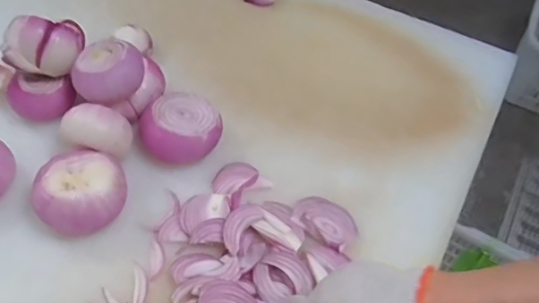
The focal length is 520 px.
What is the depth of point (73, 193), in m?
0.55
